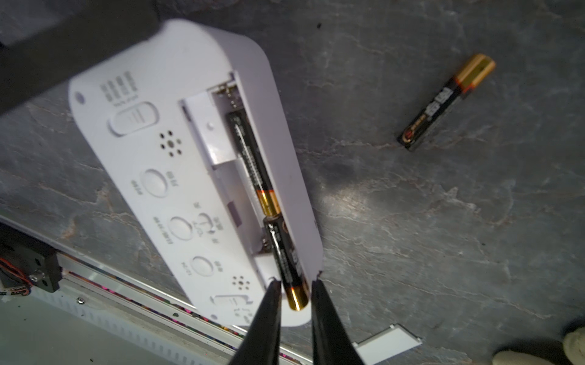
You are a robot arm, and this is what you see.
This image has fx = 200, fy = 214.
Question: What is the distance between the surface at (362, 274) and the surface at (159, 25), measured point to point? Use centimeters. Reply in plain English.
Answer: The real-world distance between the surface at (362, 274) and the surface at (159, 25) is approximately 16.6 centimetres.

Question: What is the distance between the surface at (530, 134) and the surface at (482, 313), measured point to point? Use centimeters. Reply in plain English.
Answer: The real-world distance between the surface at (530, 134) and the surface at (482, 313) is approximately 11.8 centimetres.

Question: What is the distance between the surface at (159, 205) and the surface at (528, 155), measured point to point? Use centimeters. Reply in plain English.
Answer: The real-world distance between the surface at (159, 205) and the surface at (528, 155) is approximately 17.7 centimetres.

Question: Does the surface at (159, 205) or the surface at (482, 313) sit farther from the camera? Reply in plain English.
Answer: Between the surface at (159, 205) and the surface at (482, 313), the greater distance from the camera belongs to the surface at (482, 313).

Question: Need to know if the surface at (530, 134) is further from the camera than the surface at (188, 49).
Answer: Yep

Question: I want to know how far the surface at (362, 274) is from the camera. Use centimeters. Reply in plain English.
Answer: The depth of the surface at (362, 274) is 14.8 centimetres.

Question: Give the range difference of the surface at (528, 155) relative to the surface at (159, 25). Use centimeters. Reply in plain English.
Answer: The additional distance from the camera to the surface at (528, 155), beyond the surface at (159, 25), is 3.4 centimetres.

